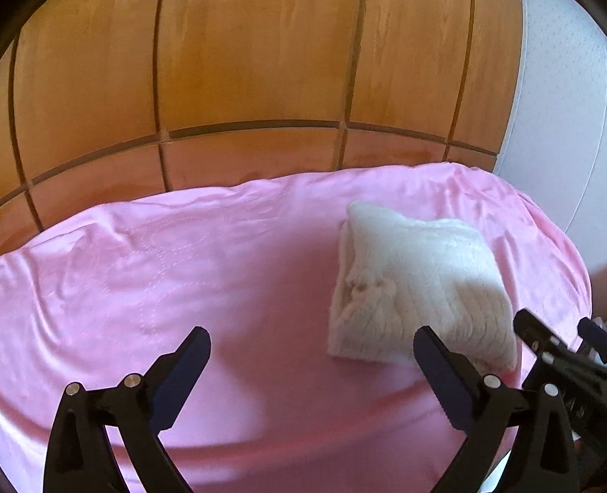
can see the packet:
False.
pixel of the cream knitted garment:
[416, 289]
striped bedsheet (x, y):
Not visible.
